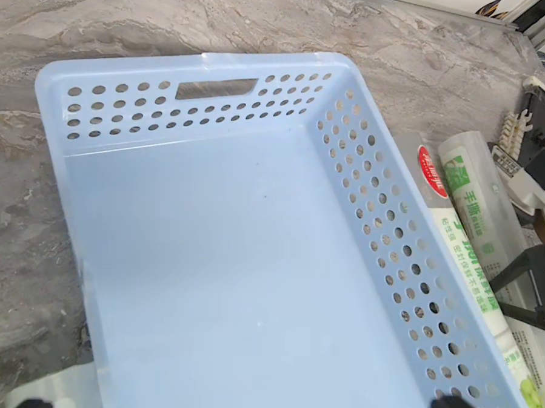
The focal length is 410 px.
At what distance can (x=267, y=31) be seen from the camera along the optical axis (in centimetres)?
44.7

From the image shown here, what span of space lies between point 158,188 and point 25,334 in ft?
0.43

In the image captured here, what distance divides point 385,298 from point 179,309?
0.594 ft

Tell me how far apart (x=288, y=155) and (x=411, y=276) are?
0.481 ft

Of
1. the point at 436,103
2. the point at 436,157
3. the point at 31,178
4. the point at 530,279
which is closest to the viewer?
the point at 31,178

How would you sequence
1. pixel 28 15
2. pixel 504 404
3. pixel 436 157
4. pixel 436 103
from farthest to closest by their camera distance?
pixel 436 103 > pixel 436 157 > pixel 28 15 > pixel 504 404

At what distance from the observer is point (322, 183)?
0.39 metres

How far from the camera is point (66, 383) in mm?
202

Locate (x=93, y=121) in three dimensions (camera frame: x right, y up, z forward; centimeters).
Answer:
(-12.8, 5.5, 27.9)

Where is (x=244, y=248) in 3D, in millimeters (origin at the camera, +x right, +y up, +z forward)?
(-24, -33, 330)

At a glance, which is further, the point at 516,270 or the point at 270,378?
the point at 516,270

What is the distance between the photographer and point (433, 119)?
513 millimetres

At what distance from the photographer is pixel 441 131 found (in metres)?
0.51

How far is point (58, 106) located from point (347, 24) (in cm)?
38.5

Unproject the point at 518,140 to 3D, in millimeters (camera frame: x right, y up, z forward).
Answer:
(326, 81, 567)

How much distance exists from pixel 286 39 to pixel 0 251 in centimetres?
34.4

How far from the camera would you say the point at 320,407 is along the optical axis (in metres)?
0.31

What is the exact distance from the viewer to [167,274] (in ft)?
0.96

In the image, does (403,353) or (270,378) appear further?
(403,353)

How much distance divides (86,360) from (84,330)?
1.8cm

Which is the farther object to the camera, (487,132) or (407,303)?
(487,132)

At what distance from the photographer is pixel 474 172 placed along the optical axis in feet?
1.50

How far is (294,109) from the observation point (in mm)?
380
